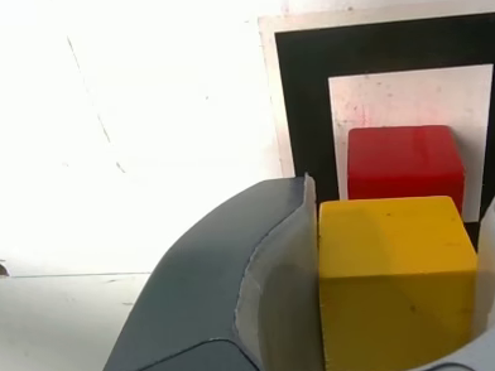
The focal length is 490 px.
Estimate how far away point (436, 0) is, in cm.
17.0
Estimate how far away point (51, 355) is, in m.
0.295
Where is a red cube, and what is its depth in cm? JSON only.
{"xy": [397, 160], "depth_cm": 17.5}
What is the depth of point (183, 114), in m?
0.201
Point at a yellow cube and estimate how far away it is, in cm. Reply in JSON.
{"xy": [402, 295], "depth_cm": 11.7}
